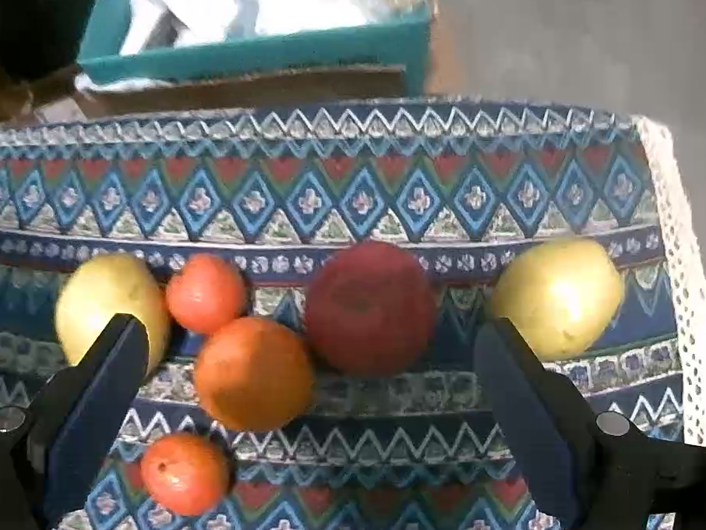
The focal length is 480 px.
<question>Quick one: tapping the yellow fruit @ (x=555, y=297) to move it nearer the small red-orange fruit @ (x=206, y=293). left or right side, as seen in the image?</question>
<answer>right</answer>
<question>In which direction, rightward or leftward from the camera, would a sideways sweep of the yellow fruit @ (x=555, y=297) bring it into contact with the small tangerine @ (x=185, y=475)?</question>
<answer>leftward</answer>
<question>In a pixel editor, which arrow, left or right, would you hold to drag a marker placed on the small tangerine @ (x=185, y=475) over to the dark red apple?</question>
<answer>right</answer>
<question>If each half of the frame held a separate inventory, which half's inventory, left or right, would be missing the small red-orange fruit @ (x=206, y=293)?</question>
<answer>right</answer>
